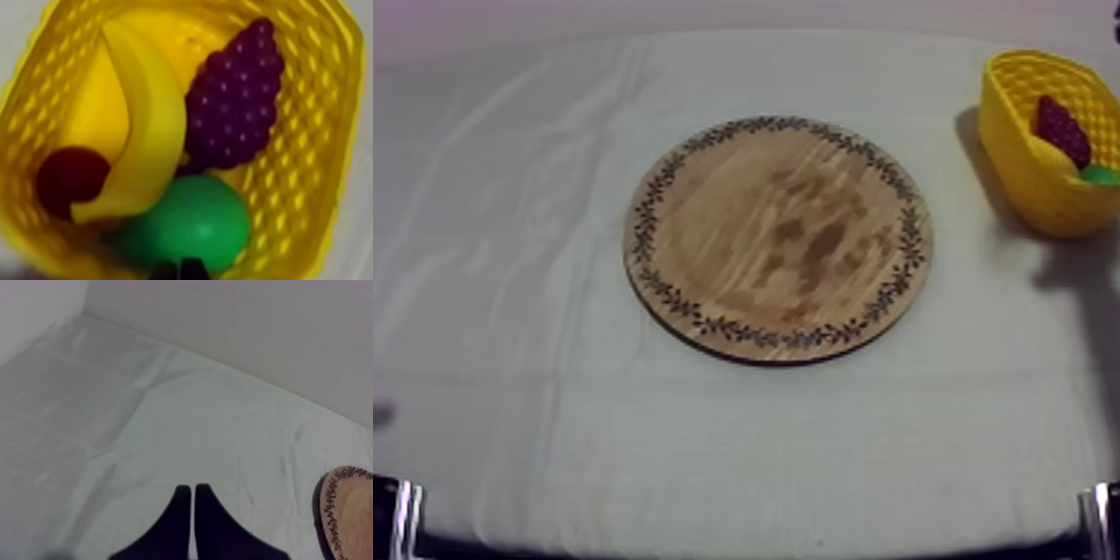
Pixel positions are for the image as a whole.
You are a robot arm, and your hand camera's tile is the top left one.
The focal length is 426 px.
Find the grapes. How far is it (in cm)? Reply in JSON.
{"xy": [237, 92], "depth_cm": 26.7}
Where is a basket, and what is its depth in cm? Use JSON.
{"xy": [331, 50], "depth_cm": 25.9}
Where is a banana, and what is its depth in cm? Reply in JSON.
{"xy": [143, 115], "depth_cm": 26.5}
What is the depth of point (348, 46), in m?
0.25
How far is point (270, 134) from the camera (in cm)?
29.5
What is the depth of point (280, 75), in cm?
27.7
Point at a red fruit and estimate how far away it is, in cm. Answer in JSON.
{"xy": [70, 180], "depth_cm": 23.6}
